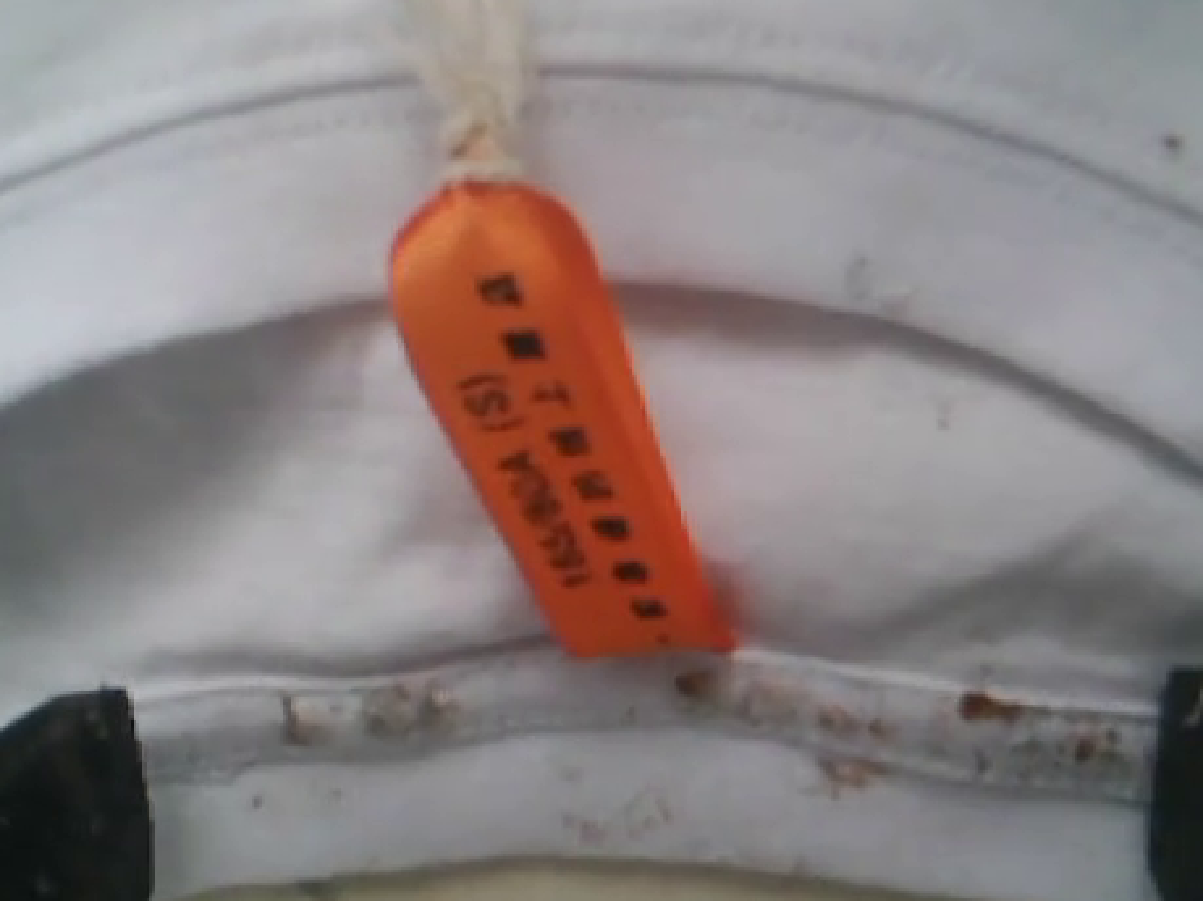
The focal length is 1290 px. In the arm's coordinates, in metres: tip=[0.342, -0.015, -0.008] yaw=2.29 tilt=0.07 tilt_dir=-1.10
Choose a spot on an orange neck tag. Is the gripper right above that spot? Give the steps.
Orange neck tag: pixel (556, 422)
Spot straight below the gripper: (657, 726)
Offset right in the picture ≈ -0.008 m
Offset up in the picture ≈ 0.036 m
Picture right, in the arm's axes = (cos(yaw), sin(yaw)) = (cos(2.29), sin(2.29)) = (-0.659, 0.752)
Picture up, in the arm's axes = (-sin(yaw), cos(yaw)) = (-0.752, -0.659)
Move = offset right * picture right + offset up * picture up = -0.008 * (-0.659, 0.752) + 0.036 * (-0.752, -0.659) = (-0.022, -0.030) m
Target = tip + move = (0.342, -0.015) + (-0.022, -0.030) = (0.320, -0.045) m
Distance to move = sqrt((-0.022)^2 + (-0.030)^2) = 0.037 m
Lined up (within 0.02 m)? 0.037 >= 0.02, so no
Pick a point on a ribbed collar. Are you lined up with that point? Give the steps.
Ribbed collar: pixel (667, 779)
Spot straight below the gripper: (657, 726)
Offset right in the picture ≈ 0.000 m
Offset up in the picture ≈ -0.007 m
Picture right, in the arm's axes = (cos(yaw), sin(yaw)) = (cos(2.29), sin(2.29)) = (-0.659, 0.752)
Picture up, in the arm's axes = (-sin(yaw), cos(yaw)) = (-0.752, -0.659)
Move = offset right * picture right + offset up * picture up = 0.000 * (-0.659, 0.752) + (-0.007) * (-0.752, -0.659) = (0.005, 0.005) m
Target = tip + move = (0.342, -0.015) + (0.005, 0.005) = (0.347, -0.010) m
Distance to move = sqrt(0.005^2 + 0.005^2) = 0.007 m
Lined up (within 0.02 m)? 0.007 < 0.02, so yes
